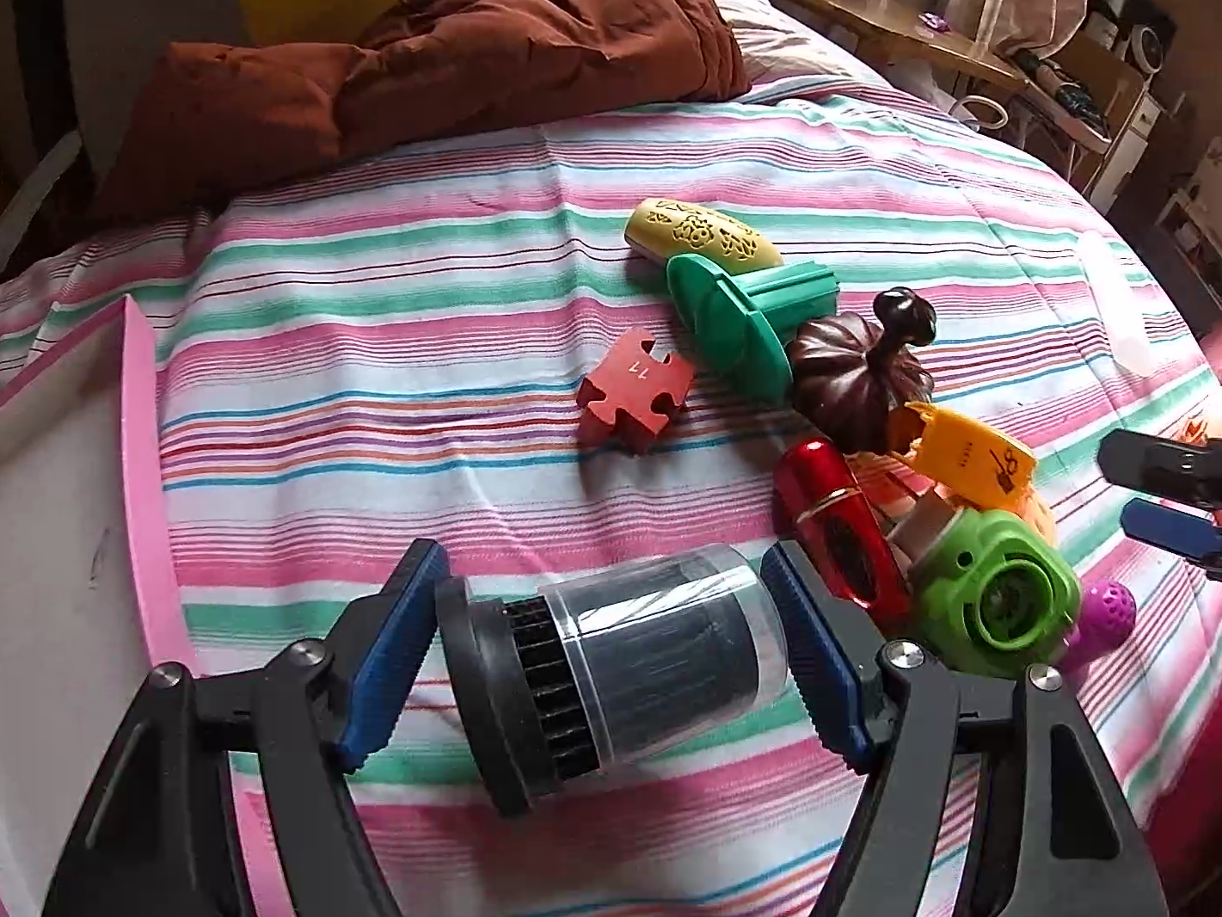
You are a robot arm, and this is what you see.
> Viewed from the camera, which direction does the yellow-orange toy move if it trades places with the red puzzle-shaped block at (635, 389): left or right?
left
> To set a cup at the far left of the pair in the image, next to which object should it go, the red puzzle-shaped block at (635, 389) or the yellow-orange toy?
the red puzzle-shaped block
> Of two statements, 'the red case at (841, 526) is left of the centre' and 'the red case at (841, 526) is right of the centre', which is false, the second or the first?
the first
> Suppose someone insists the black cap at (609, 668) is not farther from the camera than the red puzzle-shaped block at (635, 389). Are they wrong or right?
right
